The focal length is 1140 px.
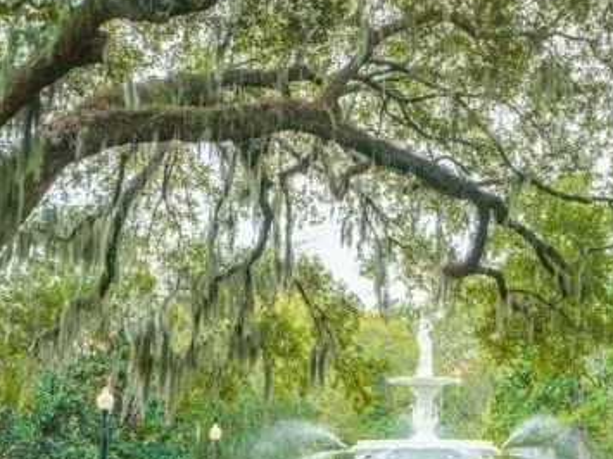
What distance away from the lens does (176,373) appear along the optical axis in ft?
55.8

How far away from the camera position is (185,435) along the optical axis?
4398 centimetres

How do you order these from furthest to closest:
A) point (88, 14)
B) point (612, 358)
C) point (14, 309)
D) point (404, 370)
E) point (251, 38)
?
point (404, 370), point (612, 358), point (14, 309), point (251, 38), point (88, 14)

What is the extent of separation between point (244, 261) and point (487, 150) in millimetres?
3948

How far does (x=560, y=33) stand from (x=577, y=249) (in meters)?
3.57

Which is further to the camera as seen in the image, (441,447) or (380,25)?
(441,447)

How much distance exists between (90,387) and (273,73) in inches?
985

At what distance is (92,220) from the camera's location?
1480 cm

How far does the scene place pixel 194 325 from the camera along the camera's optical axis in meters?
16.2

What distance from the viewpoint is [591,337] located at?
17.2 meters

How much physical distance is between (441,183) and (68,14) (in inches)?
195

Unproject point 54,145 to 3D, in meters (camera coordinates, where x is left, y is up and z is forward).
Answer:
(2.60, 0.86, 12.08)

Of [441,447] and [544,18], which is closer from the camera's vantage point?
[544,18]

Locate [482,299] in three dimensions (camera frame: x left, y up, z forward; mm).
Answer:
(-2868, -1137, 18406)

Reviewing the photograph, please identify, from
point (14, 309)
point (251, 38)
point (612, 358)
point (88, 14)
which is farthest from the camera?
point (612, 358)

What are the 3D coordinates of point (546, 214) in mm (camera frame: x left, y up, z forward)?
(-3710, 230, 17462)

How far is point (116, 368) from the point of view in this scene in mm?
18947

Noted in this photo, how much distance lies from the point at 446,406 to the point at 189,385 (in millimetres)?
48836

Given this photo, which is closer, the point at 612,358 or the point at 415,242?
the point at 415,242

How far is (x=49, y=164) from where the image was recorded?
12.2m

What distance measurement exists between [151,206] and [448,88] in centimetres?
592

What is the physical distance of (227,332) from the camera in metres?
17.6

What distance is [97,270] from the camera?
15.6m
